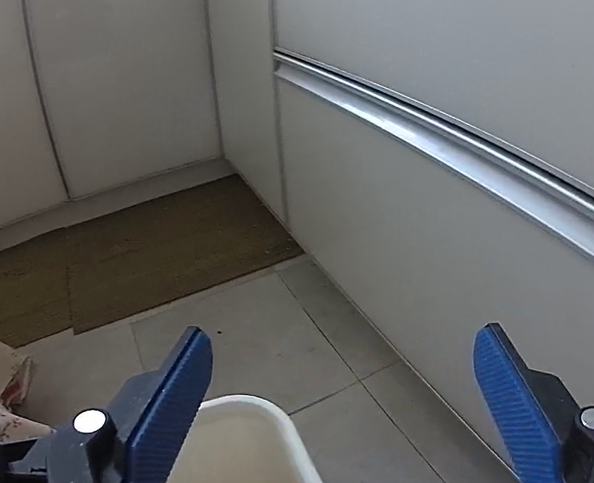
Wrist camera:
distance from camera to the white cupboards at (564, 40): 20 centimeters
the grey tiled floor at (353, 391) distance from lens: 60 centimeters
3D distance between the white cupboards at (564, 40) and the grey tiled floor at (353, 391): 53 centimeters
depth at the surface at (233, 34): 74 centimeters
